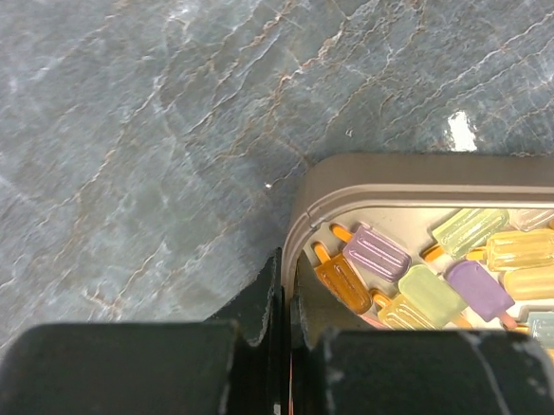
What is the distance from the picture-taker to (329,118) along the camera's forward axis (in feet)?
0.49

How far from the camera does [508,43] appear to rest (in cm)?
13.5

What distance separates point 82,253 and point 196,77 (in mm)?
98

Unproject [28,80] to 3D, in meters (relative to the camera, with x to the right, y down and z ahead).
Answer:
(-0.105, -0.054, 0.160)

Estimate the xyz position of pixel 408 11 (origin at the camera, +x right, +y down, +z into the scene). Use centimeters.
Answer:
(4.9, -7.3, 13.7)

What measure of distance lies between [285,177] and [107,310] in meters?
0.11

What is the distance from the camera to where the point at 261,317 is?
8.3cm

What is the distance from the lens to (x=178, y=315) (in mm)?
178

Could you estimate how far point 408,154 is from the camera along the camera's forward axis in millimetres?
144

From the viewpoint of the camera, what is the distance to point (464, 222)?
144 millimetres

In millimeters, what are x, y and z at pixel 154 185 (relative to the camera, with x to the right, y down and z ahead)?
(-54, -10, 165)

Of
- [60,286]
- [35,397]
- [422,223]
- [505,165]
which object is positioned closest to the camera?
[35,397]

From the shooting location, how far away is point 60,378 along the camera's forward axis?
3.2cm

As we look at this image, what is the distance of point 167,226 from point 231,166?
4.1 cm

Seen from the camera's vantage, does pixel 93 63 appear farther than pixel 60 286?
No

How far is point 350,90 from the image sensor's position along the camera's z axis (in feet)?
0.48

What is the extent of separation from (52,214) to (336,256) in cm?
13.0

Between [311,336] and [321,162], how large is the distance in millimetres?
92

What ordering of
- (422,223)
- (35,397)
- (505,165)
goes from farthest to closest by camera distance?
(422,223)
(505,165)
(35,397)

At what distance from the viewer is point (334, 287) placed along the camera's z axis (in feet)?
0.51

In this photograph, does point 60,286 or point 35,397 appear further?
point 60,286

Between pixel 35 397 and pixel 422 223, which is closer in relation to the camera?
pixel 35 397

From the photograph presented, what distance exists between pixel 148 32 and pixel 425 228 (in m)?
0.14
